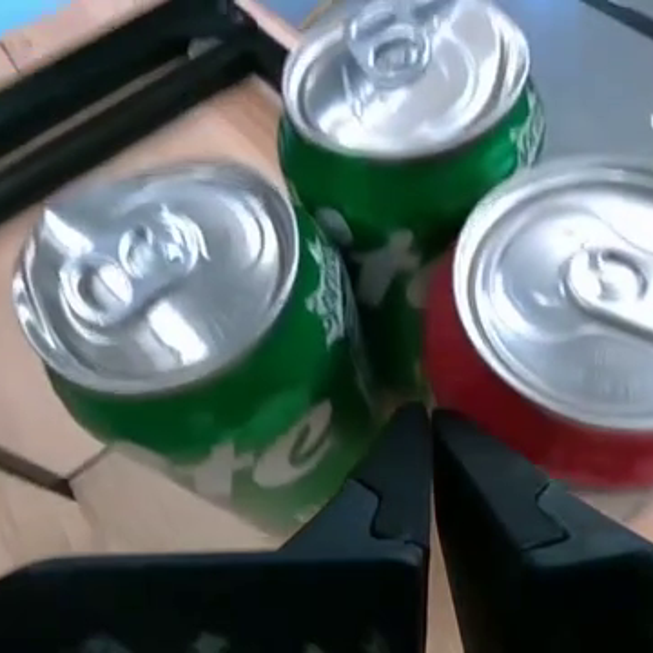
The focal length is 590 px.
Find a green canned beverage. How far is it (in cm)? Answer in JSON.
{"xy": [184, 305], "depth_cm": 10.3}
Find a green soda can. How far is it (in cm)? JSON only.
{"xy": [414, 118], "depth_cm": 12.1}
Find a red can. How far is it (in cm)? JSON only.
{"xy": [606, 311], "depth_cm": 9.8}
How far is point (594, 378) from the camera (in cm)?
9.6
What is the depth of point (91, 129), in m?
0.368
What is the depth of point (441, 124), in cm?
12.0
